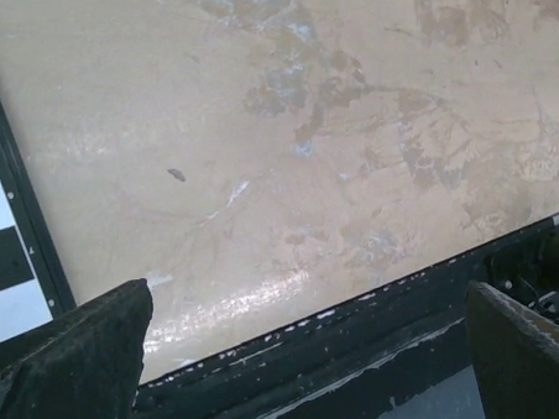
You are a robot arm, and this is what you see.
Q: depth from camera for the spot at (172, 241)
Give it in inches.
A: 15.8 inches.
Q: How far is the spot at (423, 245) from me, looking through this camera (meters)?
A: 0.516 meters or so.
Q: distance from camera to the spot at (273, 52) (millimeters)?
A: It's 442 millimeters away.
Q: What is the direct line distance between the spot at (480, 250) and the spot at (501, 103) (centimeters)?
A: Around 16.9 centimeters, point to point.
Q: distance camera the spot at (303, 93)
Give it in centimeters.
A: About 45.5 centimeters from the camera.
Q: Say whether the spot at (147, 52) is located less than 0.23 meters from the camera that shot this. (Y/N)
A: N.
